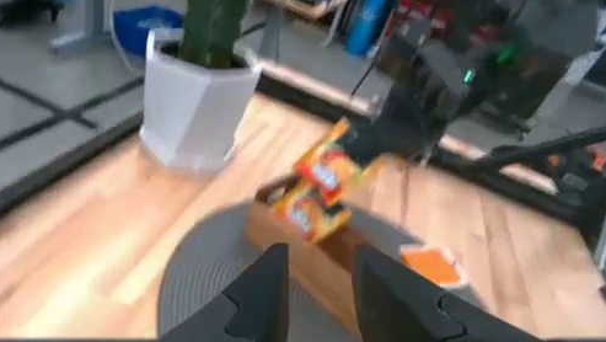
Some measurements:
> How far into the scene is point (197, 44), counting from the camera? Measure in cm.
Around 45.0 cm.
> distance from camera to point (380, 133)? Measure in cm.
Around 40.4 cm.
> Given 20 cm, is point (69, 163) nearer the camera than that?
No.
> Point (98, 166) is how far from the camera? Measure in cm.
Around 46.4 cm.
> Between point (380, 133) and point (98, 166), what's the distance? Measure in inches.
Around 12.9 in.
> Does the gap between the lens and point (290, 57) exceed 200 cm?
Yes.
